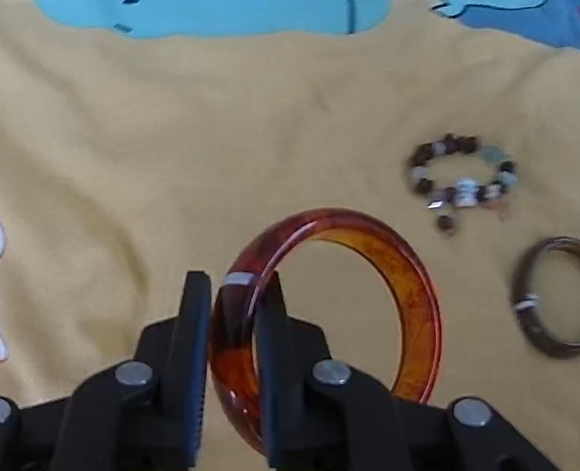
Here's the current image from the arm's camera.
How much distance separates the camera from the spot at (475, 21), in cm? 34.2
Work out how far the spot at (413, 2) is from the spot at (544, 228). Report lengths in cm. 21.4
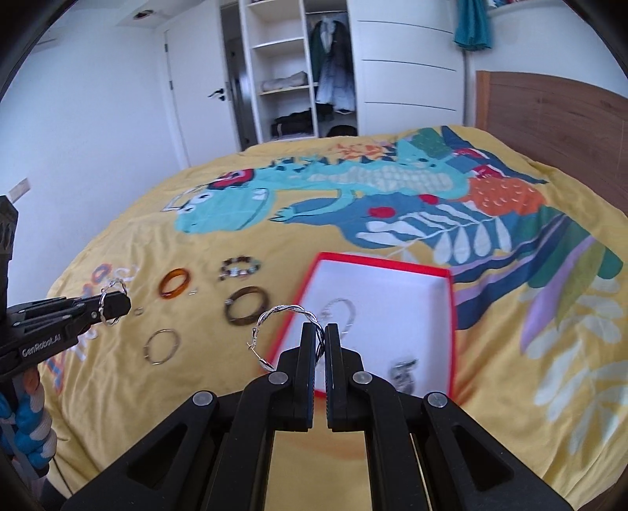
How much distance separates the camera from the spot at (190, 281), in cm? 42.4
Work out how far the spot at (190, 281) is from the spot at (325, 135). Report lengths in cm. 165.0
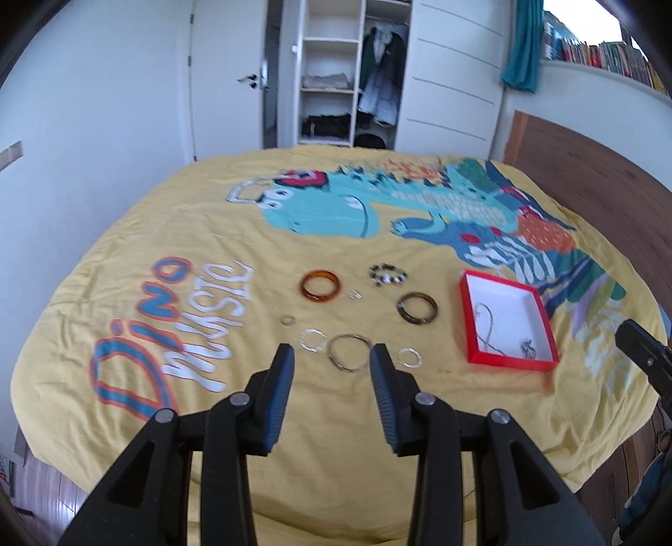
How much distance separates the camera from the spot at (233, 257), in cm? 52.6
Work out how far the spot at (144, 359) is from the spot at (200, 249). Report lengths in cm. 30.0
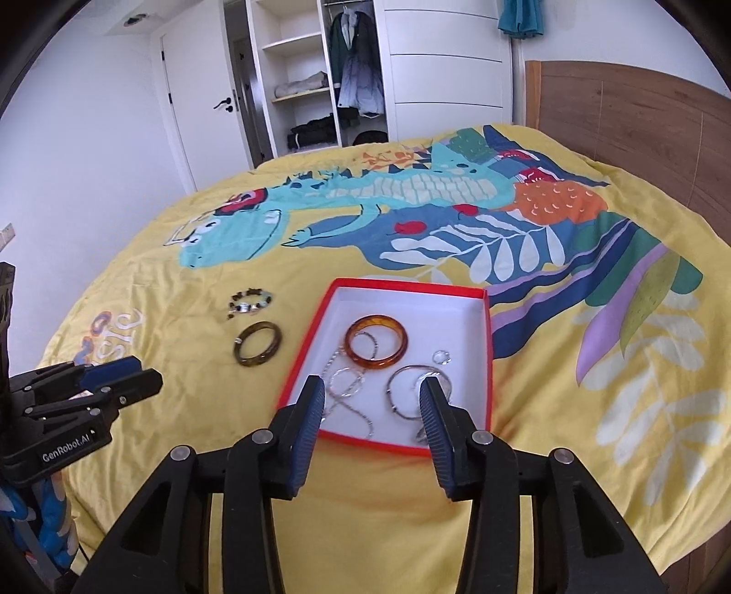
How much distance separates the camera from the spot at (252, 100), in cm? 143.2
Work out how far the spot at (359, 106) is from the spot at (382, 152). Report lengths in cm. 57.8
